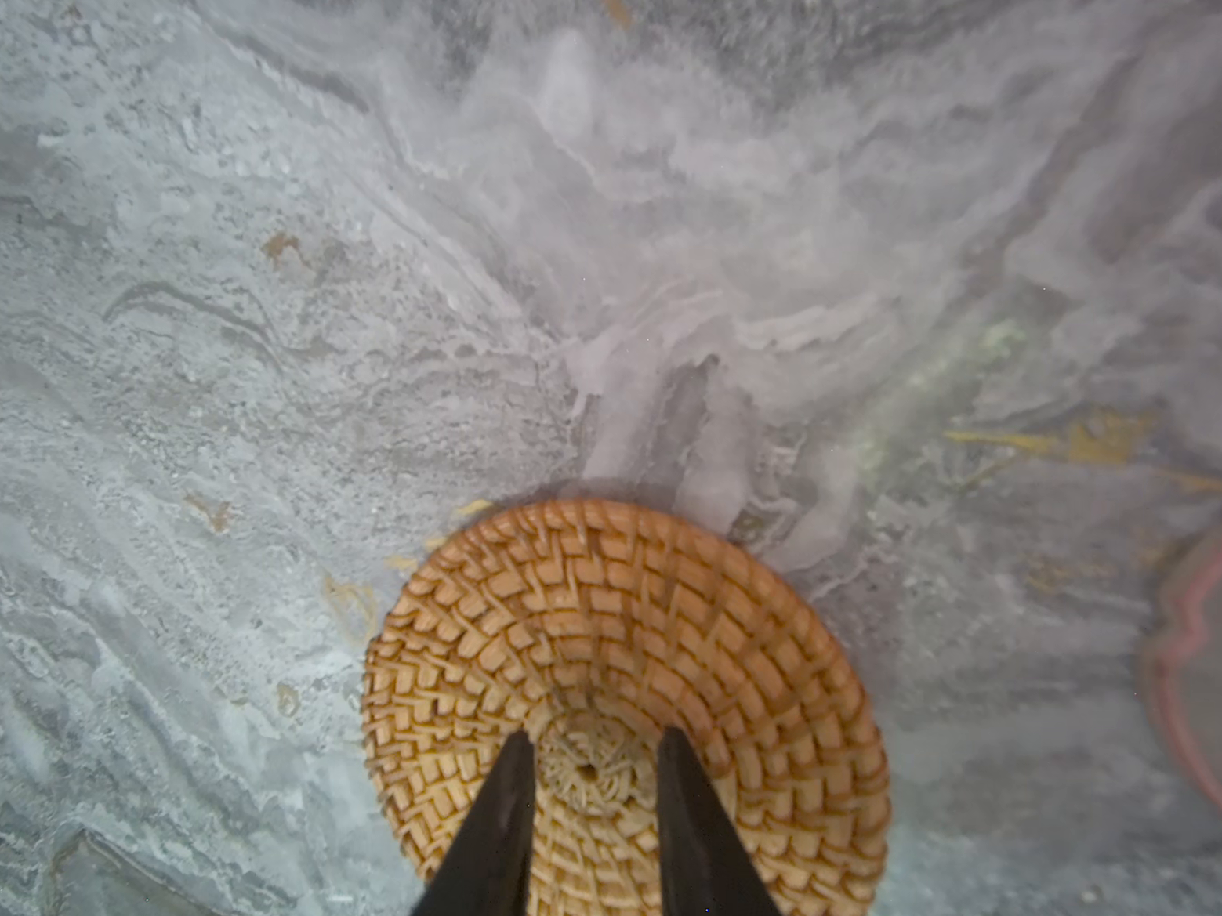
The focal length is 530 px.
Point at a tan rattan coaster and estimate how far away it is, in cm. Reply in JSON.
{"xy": [730, 652], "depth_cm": 9.4}
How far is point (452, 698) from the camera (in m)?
0.111
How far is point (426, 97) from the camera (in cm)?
9.7
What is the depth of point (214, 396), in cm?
12.2
